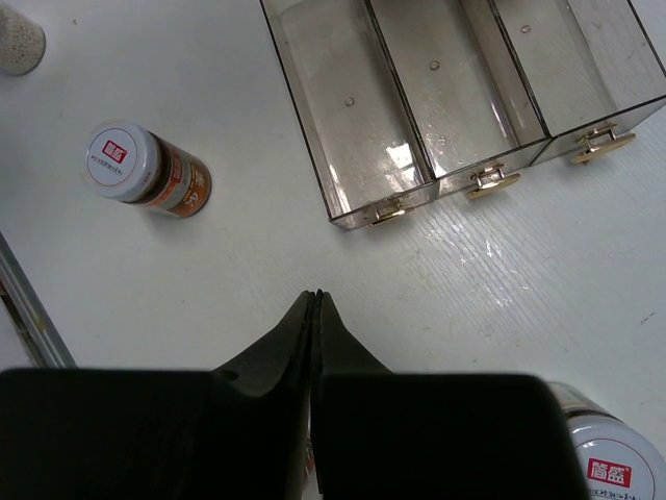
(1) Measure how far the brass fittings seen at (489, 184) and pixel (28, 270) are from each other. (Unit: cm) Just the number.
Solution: 46.5
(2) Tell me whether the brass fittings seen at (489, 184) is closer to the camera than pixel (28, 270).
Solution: yes
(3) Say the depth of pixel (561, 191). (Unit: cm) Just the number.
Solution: 32.1
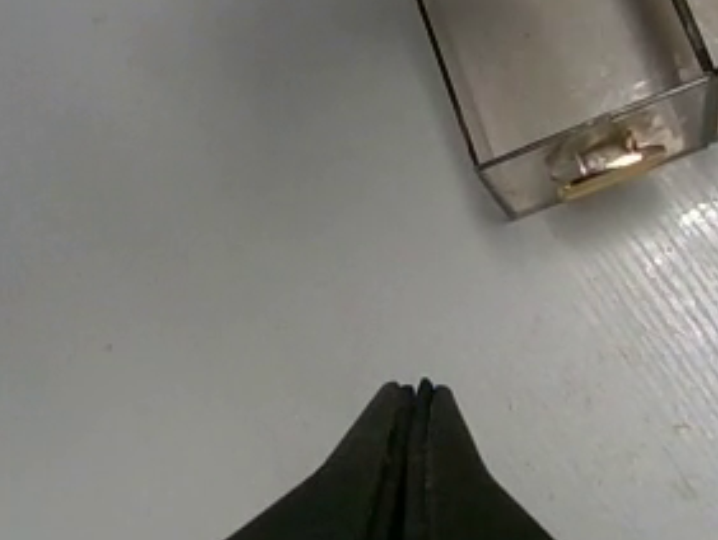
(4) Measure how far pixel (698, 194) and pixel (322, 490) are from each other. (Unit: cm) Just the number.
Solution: 28.8
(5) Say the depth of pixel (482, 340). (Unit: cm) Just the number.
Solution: 36.8
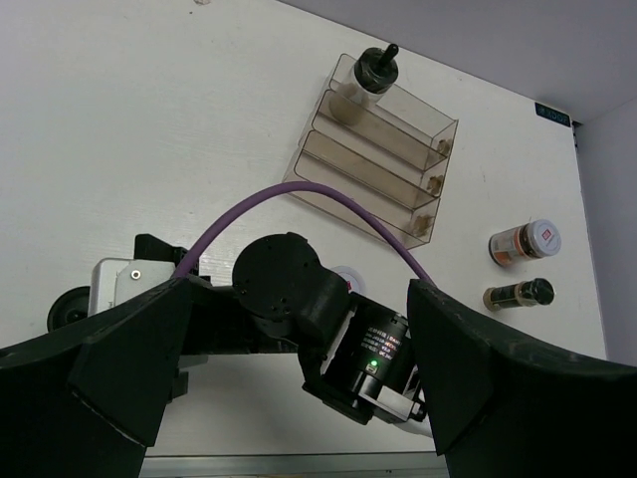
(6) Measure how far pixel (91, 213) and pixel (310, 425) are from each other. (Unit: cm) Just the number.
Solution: 38.8
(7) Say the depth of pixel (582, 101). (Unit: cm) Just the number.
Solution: 84.9
